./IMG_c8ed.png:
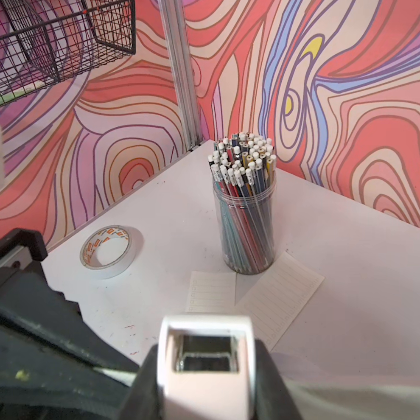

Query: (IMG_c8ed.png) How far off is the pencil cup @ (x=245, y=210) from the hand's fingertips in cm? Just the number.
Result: 26.8
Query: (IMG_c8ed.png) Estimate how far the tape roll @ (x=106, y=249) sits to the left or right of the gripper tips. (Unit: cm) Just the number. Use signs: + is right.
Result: -18.2
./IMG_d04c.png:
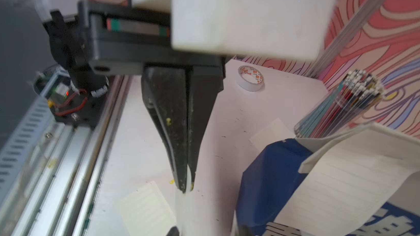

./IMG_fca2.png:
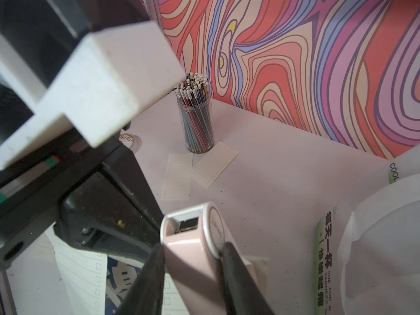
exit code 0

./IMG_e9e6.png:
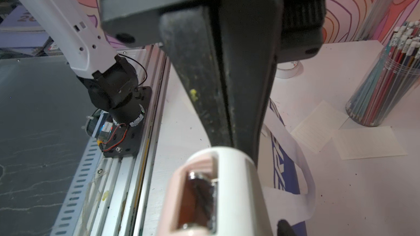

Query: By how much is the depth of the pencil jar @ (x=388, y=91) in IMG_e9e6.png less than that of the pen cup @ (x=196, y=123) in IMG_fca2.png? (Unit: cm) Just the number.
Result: 11.6
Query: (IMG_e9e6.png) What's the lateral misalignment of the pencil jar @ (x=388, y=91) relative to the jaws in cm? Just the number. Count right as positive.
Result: 29.9
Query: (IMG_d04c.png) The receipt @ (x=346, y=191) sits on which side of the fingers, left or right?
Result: right
